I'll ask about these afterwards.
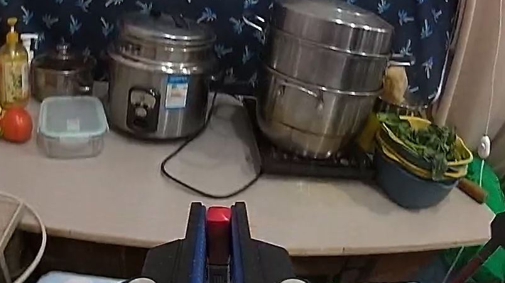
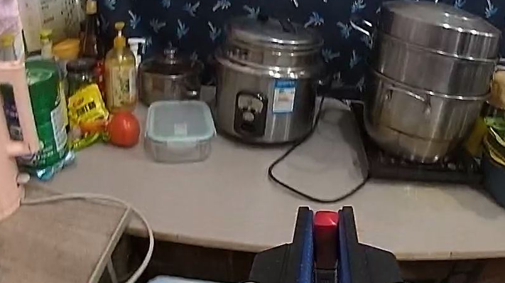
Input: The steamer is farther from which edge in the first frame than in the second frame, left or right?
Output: Right.
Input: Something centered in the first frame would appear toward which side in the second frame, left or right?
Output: Right.
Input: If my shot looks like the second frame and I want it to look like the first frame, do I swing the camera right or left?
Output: Right.
